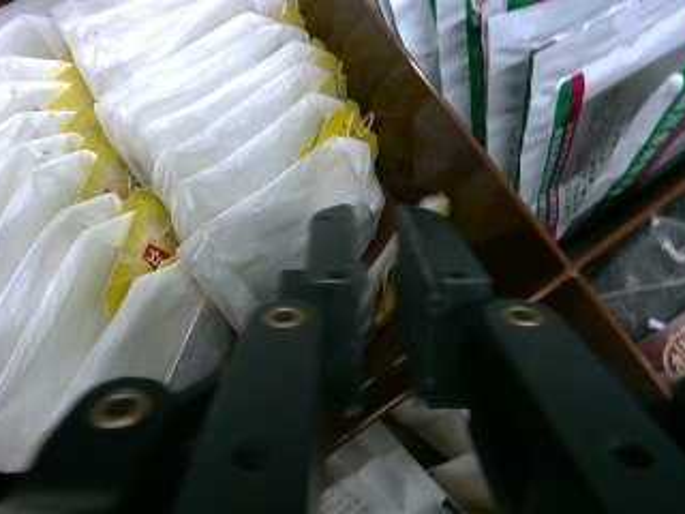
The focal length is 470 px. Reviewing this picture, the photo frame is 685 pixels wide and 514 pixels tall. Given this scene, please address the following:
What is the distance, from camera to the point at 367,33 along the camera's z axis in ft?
0.38

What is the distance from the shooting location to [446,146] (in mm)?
112

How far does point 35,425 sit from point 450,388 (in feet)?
0.27

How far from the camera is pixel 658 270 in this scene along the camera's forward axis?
0.11 m

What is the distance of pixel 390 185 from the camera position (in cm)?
14.3

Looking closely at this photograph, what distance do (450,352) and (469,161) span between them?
0.156ft

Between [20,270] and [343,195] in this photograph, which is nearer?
[20,270]

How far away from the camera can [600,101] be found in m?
0.11

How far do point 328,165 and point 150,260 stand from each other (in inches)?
1.92

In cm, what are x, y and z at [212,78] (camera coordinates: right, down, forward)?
(-3.1, -4.3, 11.2)

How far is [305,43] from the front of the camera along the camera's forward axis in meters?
0.12

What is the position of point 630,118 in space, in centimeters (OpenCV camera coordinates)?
(7.8, -3.7, 12.5)

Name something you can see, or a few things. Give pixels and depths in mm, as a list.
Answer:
- teabag (279, 219): 113 mm

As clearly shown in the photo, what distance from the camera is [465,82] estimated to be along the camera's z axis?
115mm

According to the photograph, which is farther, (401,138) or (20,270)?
(401,138)

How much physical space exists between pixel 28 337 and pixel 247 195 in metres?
0.05

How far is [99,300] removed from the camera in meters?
0.10
